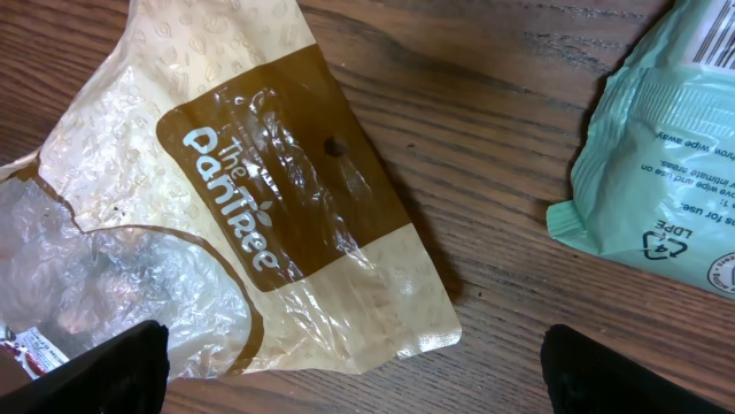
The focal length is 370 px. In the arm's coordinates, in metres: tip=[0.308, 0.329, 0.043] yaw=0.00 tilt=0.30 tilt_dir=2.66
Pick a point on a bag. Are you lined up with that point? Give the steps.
Bag: at (248, 200)
Where the gripper would land: (394, 272)
Gap right in the image ~ -0.048 m
Gap up in the image ~ 0.026 m
Image right, in the arm's axes = (cos(yaw), sin(yaw)) = (cos(0.00), sin(0.00)) = (1.000, 0.000)
Image up, in the arm's axes = (-sin(yaw), cos(yaw)) = (0.000, 1.000)
Move = gap right * image right + gap up * image up = -0.048 * (1.000, 0.000) + 0.026 * (0.000, 1.000) = (-0.048, 0.026) m
Goal = tip + move = (0.308, 0.329) + (-0.048, 0.026) = (0.260, 0.355) m
Length of the move = sqrt((-0.048)**2 + 0.026**2) = 0.055 m
Lined up (within 0.02 m)? 0.055 >= 0.02, so no
